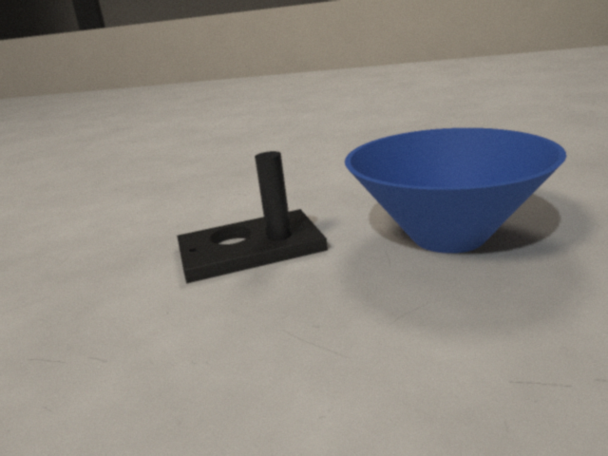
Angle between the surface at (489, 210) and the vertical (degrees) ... 36
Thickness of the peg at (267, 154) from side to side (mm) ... 15
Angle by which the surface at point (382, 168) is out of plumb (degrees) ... 36
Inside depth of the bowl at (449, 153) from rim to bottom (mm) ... 45
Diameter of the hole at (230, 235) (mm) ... 26
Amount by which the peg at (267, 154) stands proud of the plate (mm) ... 49
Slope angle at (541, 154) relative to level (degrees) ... 54
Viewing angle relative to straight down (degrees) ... 66
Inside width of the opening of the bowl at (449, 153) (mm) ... 105
